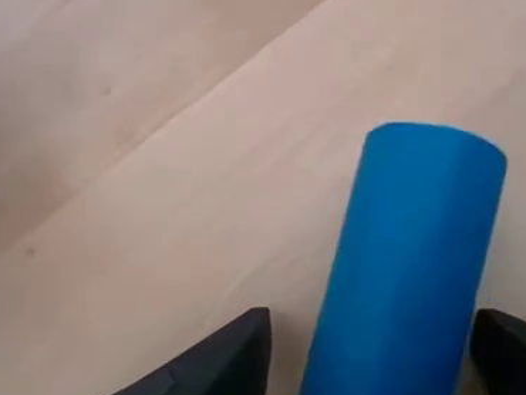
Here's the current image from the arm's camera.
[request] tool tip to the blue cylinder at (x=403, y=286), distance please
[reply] 0.029 metres
